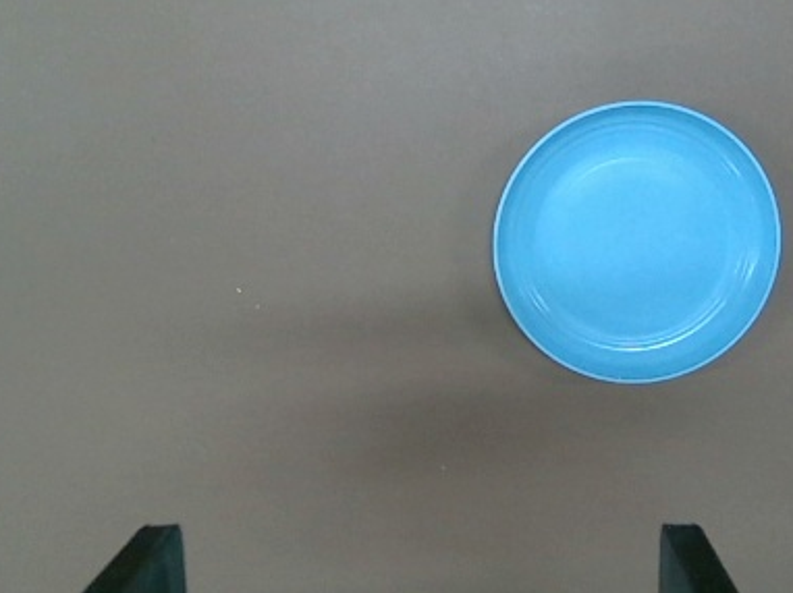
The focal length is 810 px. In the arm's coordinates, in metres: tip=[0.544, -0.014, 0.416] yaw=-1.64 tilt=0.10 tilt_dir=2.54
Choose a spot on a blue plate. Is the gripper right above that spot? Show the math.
Blue plate: at (638, 239)
Where the gripper would land: (490, 225)
Offset right in the image ≈ 0.104 m
Offset up in the image ≈ -0.011 m
Image right, in the arm's axes = (cos(yaw), sin(yaw)) = (cos(-1.64), sin(-1.64)) = (-0.069, -0.998)
Image up, in the arm's axes = (-sin(yaw), cos(yaw)) = (0.998, -0.069)
Move = offset right * image right + offset up * image up = 0.104 * (-0.069, -0.998) + (-0.011) * (0.998, -0.069) = (-0.018, -0.103) m
Goal = tip + move = (0.544, -0.014) + (-0.018, -0.103) = (0.526, -0.117) m
Length of the move = sqrt((-0.018)^2 + (-0.103)^2) = 0.105 m
Lined up (within 0.02 m)? 0.105 >= 0.02, so no
